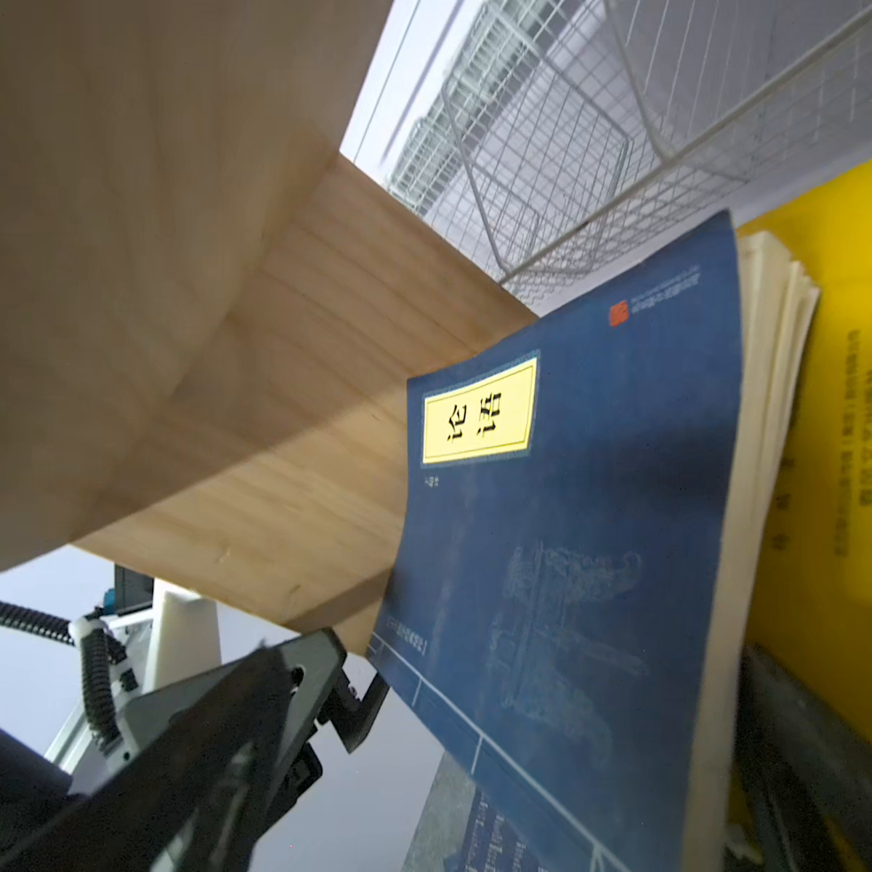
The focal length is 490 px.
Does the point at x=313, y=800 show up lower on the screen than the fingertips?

yes

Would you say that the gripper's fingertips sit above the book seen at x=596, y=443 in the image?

no

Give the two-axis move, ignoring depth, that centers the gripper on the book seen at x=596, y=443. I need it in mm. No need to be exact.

24 right, 29 up

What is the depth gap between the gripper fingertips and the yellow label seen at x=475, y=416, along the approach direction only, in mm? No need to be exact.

104

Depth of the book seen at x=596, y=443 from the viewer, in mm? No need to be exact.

120

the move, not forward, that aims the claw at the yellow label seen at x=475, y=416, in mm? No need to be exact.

8 left, 6 up

